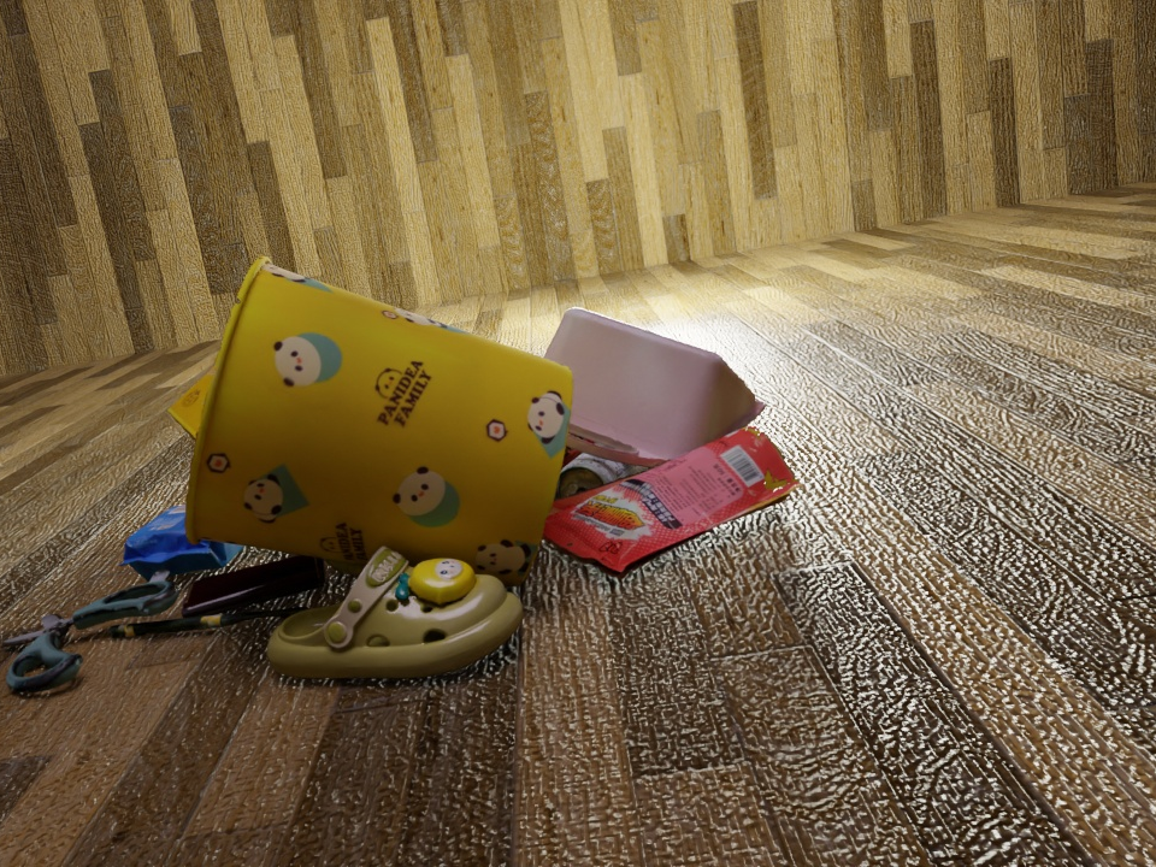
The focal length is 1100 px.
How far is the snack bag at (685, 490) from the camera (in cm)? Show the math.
Edge pixels: (552, 544), (782, 456)
Physical size parallel to the image plane: about 20.7 cm
Size in the image = sqrt((782 - 552)^2 + (544 - 456)^2) = 246 px
Distance from the camera = focal length * physical size / size in the image = 1100 * 20.7 / 246 = 92.6 cm
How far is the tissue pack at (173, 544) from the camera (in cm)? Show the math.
Edge pixels: (123, 546), (242, 546)
Physical size parallel to the image plane: about 11.6 cm
Size in the image = 242 - 123 = 119 px
Distance from the camera = focal length * physical size / size in the image = 1100 * 11.6 / 119 = 107.2 cm
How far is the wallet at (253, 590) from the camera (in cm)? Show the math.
Edge pixels: (183, 602), (325, 567)
Physical size parallel to the image plane: about 12.9 cm
Size in the image = sqrt((325 - 183)^2 + (602 - 567)^2) = 146 px
Distance from the camera = focal length * physical size / size in the image = 1100 * 12.9 / 146 = 97.2 cm
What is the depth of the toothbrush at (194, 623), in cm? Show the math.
Edge pixels: (109, 633), (301, 610)
Physical size parallel to the image plane: about 15.9 cm
Size in the image = sqrt((301 - 109)^2 + (633 - 610)^2) = 193 px
Distance from the camera = focal length * physical size / size in the image = 1100 * 15.9 / 193 = 90.6 cm
